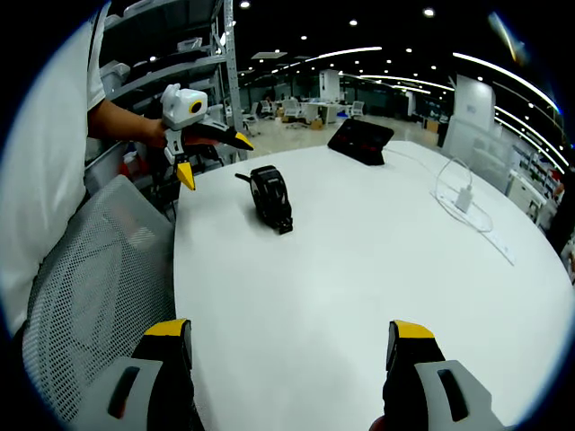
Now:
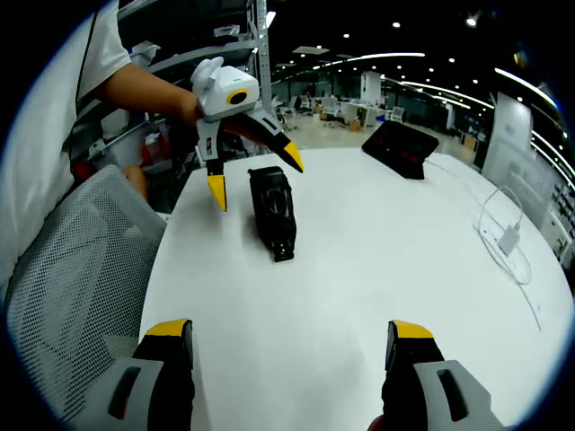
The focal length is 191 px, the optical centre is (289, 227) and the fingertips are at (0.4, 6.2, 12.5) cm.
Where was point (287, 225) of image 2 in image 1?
[284, 208]
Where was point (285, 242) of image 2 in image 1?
[285, 220]
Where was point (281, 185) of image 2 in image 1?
[278, 177]
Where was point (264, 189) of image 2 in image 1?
[266, 182]
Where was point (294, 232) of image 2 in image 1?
[290, 211]
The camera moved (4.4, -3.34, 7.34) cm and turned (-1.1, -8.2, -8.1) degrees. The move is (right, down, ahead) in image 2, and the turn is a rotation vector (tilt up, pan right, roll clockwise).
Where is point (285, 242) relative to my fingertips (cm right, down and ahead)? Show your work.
Match in image 1: (285, 220)
Lens distortion: small
With the camera's turn undone = (285, 220) rotated by (1.1, 8.2, 8.1) degrees = (314, 218)
Parallax in x = 314 - 285 = 29 px
Pixels from centre = 314 - 289 = 25 px
Depth = (focal length × move right - pixels from centre × move ahead) / parallax = (191 × 4.4 - 25 × 7.34) / 29 = (840.4 - 183.5) / 29 = 656.9 / 29 = 22.7 cm
Right of the camera = (x - centre x) × depth / focal length = (285 - 289) × 22.7 / 191 = -0.5 cm
Down from the camera = (y - centre y) × depth / focal length = (242 - 227) × 22.7 / 191 = 1.8 cm
Offset = (right, down, depth) - fingertips = (-0.5, 1.8, 22.7) - (0.4, 6.2, 12.5) = (-0.9, -4.4, 10.2) cm
Between the fingers? no
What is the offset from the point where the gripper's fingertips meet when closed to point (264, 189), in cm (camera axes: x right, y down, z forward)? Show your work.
Match in image 1: (266, 182)
Lens distortion: small
With the camera's turn undone = (266, 182) rotated by (1.1, 8.2, 8.1) degrees = (300, 177)
Parallax in x = 300 - 264 = 36 px
Pixels from centre = 300 - 289 = 11 px
Depth = (focal length × move right - pixels from centre × move ahead) / parallax = (191 × 4.4 - 11 × 7.34) / 36 = (840.4 - 80.74) / 36 = 759.66 / 36 = 21.1 cm
Right of the camera ≈ -2.9 cm
Down from the camera ≈ -4.3 cm
Offset = (right, down, depth) - fingertips = (-2.9, -4.3, 21.1) - (0.4, 6.2, 12.5) = (-3.3, -10.5, 8.6) cm
Between the fingers? no
